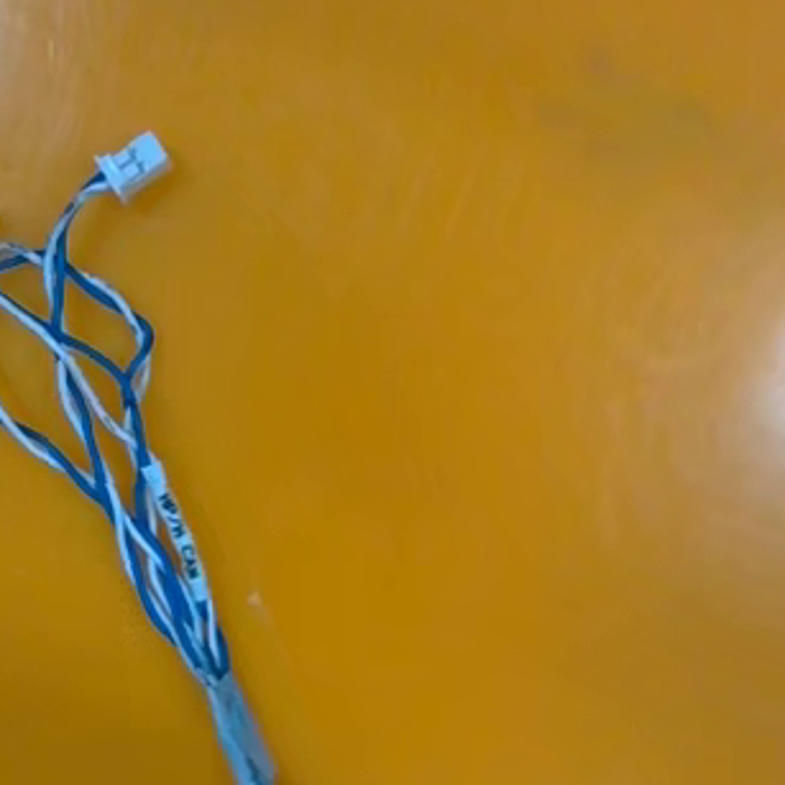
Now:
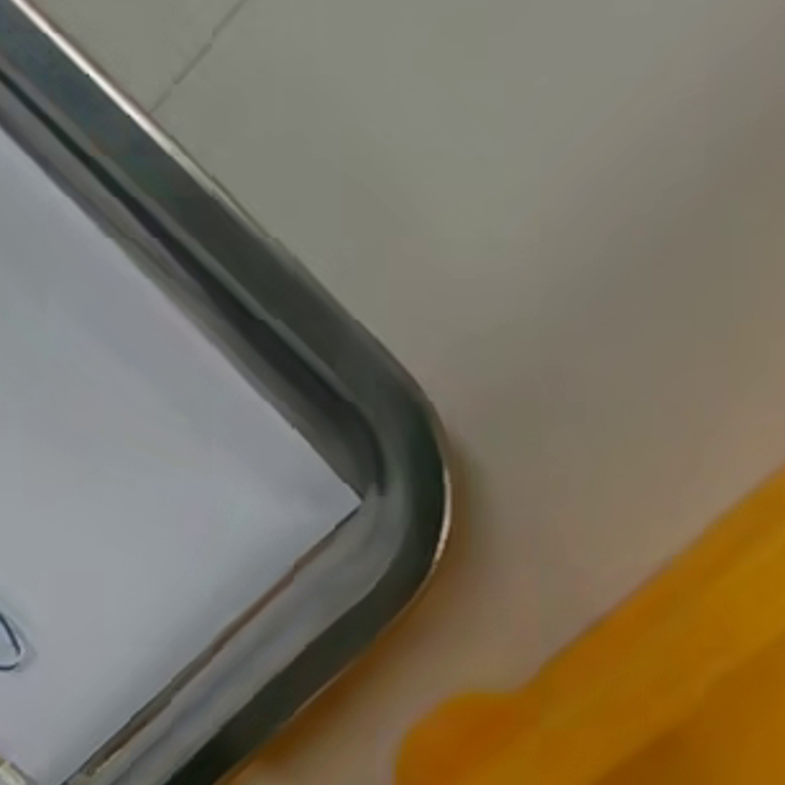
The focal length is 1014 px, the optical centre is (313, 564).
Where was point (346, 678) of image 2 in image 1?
out of view
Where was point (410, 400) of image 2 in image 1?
out of view
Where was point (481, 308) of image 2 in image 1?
out of view
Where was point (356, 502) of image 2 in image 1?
out of view
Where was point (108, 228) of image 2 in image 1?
out of view
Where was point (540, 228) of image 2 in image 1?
out of view
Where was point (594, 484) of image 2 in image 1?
out of view
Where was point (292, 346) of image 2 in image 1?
out of view
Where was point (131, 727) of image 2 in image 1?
out of view
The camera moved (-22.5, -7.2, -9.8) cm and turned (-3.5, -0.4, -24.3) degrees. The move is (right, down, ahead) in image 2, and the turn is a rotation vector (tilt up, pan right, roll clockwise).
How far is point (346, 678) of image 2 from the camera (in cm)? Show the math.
In image 1: out of view, so can't triangulate
Estimated depth ≈ 26.2 cm
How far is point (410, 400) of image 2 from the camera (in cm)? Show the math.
In image 1: out of view, so can't triangulate
Estimated depth ≈ 21.5 cm
